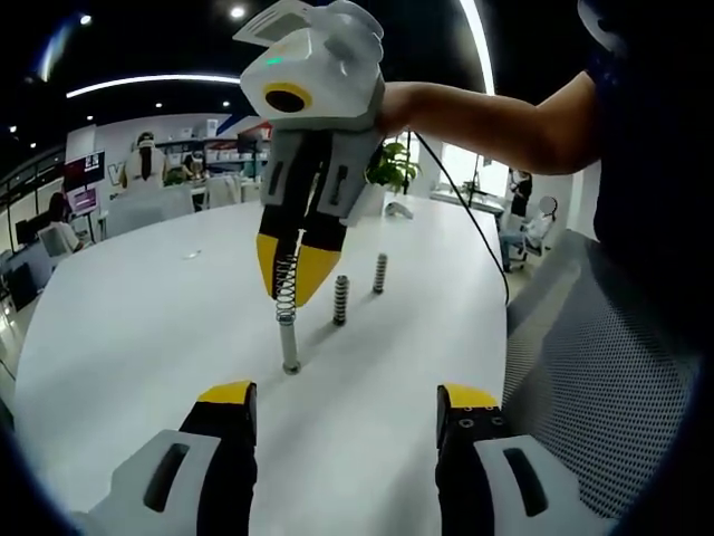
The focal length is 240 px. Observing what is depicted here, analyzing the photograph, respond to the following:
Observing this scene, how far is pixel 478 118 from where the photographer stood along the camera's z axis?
17.3cm

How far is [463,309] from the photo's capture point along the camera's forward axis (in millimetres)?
320

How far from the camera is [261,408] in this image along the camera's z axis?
15.8 centimetres

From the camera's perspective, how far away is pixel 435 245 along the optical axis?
0.61 metres

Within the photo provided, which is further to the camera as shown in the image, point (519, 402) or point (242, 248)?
point (242, 248)

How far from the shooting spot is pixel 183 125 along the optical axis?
277.9 cm

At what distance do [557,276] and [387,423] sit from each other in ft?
0.99

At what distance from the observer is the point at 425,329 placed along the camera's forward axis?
10.82 inches

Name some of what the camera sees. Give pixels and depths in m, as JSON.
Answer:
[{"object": "metal pin", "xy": [290, 348], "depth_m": 0.185}, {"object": "spring", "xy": [287, 293], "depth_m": 0.166}]

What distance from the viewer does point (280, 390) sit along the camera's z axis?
17.8cm

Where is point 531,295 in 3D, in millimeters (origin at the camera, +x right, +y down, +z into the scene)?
(275, 30, 294)

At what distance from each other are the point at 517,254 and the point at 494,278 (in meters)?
3.51

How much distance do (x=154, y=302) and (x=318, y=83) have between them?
356 mm

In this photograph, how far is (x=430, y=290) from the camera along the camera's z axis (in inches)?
14.40

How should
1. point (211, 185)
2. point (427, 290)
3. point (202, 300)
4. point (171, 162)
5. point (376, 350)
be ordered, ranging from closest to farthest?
point (376, 350)
point (202, 300)
point (427, 290)
point (211, 185)
point (171, 162)

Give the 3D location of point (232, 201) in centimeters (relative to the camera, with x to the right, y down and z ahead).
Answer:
(-145.8, -88.5, 243.4)

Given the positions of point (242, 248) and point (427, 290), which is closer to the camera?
point (427, 290)

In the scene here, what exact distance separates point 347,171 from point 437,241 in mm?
569
